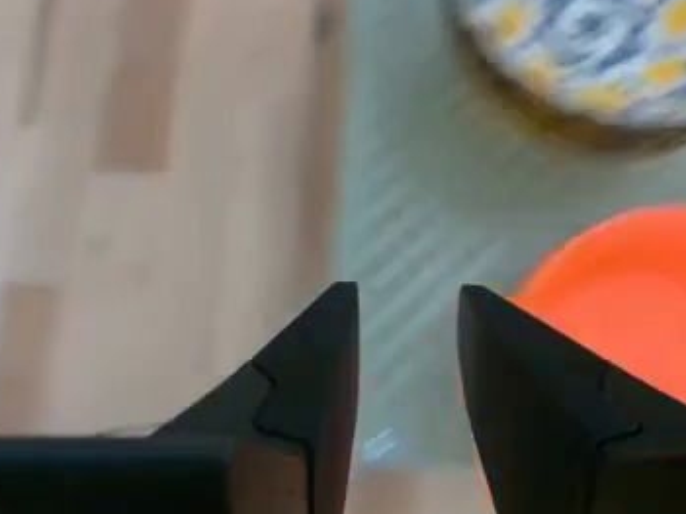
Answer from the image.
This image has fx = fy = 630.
[request] Assuming the gripper stays put, which way should the orange bowl at pixel (x=679, y=290) be moved to align with it? Answer left or right. Return JSON.
[reply] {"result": "left"}
[request] Advancing 210 mm: do the gripper fingertips pass the orange bowl at pixel (x=679, y=290)? Return JSON.
[reply] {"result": true}
